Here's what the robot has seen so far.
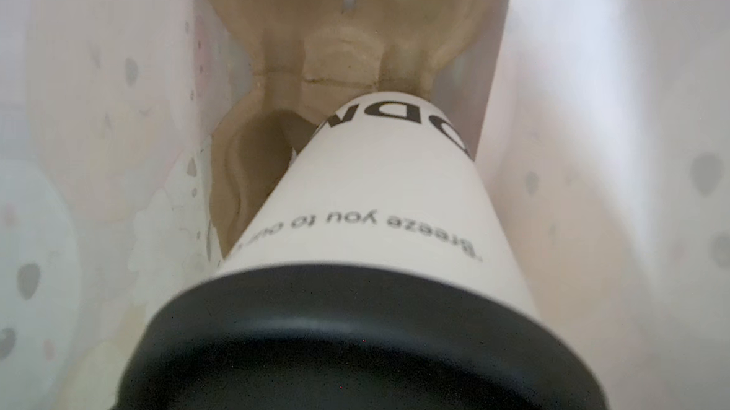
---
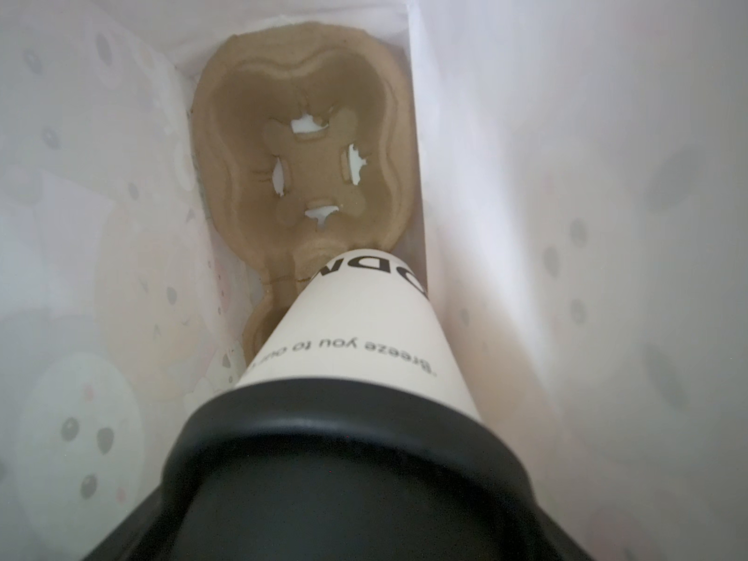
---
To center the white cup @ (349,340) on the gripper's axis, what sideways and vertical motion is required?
2 millimeters to the right / 42 millimeters up.
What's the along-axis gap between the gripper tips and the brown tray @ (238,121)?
131 millimeters.
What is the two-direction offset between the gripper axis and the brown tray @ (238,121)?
57 millimeters to the left / 90 millimeters up.
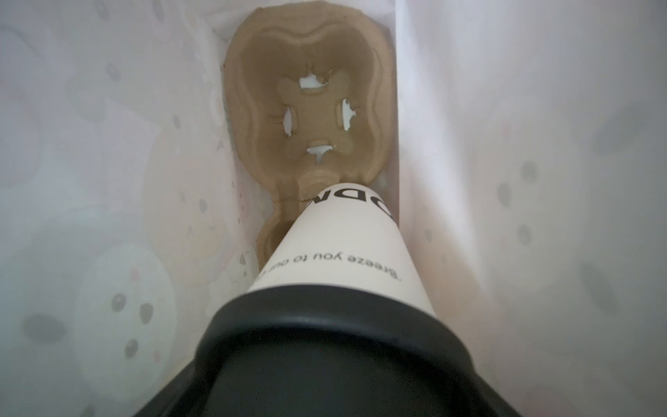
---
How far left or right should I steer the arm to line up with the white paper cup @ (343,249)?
5 millimeters to the right.
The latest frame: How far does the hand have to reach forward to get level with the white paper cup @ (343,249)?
8 millimeters.
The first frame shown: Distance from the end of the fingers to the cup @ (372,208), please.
46 millimeters.
